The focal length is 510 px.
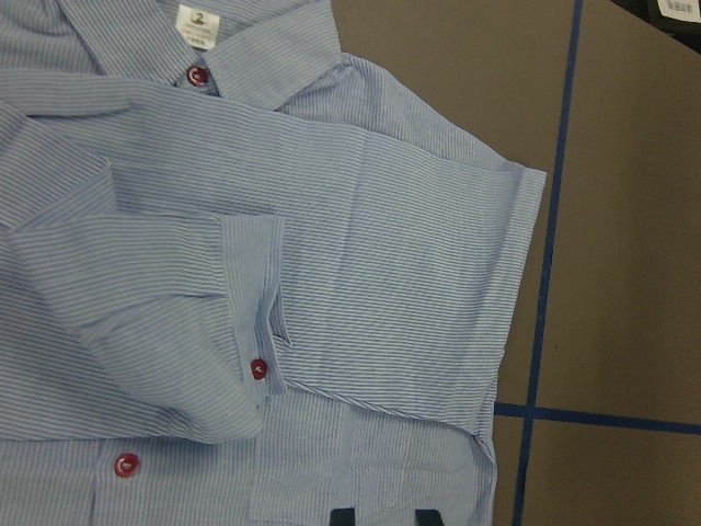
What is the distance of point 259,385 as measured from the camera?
318 millimetres

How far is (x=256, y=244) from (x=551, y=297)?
0.860ft

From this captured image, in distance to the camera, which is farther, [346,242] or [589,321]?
[589,321]

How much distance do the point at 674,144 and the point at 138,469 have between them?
56.7 cm

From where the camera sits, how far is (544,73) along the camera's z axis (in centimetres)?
45.3

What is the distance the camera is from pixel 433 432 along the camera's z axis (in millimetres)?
370

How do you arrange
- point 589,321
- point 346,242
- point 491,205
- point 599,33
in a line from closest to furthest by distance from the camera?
point 346,242
point 491,205
point 589,321
point 599,33

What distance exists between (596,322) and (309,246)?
0.931 feet

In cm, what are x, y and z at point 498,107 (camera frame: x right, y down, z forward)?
(12.4, -13.2, 42.7)

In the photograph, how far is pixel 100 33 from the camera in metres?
0.295

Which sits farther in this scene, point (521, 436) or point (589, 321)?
point (589, 321)

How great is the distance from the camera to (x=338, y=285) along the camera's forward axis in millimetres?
347

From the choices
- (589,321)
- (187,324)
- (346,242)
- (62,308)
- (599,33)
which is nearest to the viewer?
(62,308)

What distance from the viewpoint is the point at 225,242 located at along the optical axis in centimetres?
31.2

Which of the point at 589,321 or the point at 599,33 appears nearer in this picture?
the point at 589,321

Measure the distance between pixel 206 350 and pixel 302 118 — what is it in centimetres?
17.2

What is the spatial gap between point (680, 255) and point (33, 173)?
1.852 ft

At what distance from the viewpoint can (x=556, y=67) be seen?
1.507 ft

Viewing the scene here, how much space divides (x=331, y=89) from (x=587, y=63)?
270 millimetres

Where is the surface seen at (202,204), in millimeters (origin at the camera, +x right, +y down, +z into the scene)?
(-92, -38, 315)

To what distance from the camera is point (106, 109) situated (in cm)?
29.4

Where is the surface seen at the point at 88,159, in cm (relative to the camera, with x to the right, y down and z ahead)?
(-15.0, -6.1, 29.0)

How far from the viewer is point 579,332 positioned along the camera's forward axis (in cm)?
45.0
